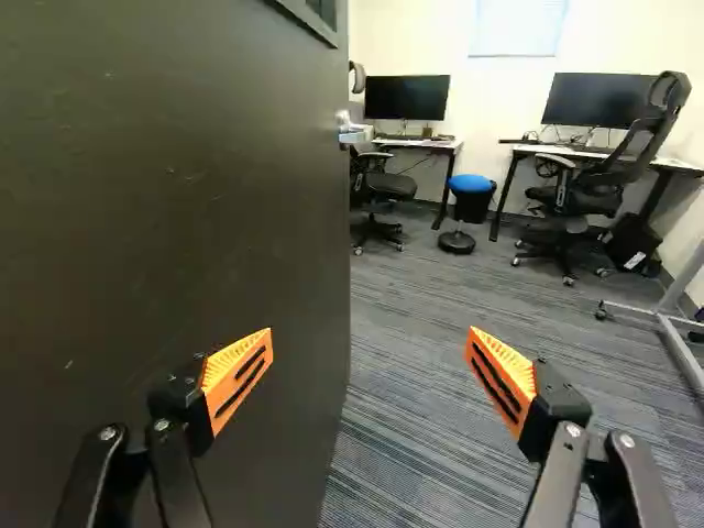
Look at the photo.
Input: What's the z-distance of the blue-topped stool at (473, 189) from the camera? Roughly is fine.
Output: 1.9 m
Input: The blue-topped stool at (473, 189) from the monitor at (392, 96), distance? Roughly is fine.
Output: 1.4 m
